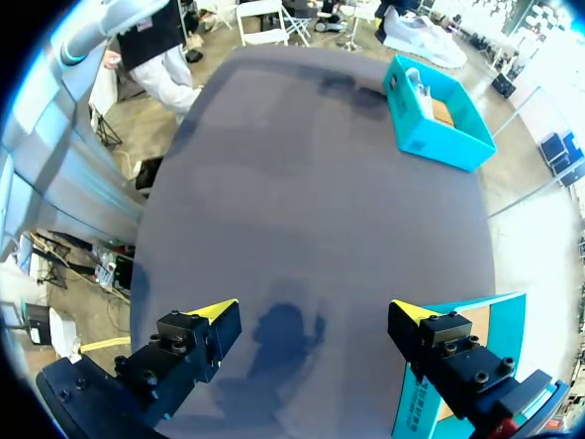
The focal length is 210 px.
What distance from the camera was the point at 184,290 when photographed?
1.235ft

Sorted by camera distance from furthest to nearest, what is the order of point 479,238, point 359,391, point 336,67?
point 336,67
point 479,238
point 359,391

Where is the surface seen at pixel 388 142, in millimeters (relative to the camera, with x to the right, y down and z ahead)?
(261, -219, 509)

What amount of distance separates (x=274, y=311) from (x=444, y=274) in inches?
15.77

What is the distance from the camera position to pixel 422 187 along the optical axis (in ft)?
1.519

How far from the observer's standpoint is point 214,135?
1.660 feet

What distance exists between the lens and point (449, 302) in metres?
0.364

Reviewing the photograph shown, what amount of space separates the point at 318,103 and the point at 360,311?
0.563m

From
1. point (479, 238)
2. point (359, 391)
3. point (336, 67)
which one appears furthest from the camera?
point (336, 67)

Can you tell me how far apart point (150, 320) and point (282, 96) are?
0.692 m

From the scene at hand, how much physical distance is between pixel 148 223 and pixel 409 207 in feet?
2.076

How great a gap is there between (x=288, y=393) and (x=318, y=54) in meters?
1.116

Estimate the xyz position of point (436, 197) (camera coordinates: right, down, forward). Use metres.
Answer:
(0.376, -0.062, 0.455)

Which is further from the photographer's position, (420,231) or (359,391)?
(420,231)

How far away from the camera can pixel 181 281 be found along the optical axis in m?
0.382

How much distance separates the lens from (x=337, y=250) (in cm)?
40.9

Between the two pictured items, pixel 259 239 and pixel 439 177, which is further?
pixel 439 177

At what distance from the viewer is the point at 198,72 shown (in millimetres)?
1845

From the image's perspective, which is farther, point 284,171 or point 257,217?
point 284,171

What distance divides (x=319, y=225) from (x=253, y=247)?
0.140 metres

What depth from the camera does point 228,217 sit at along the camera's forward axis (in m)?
0.430

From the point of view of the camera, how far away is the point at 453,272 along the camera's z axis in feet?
1.276

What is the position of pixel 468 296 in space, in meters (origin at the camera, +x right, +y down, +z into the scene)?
(0.448, 0.198, 0.365)
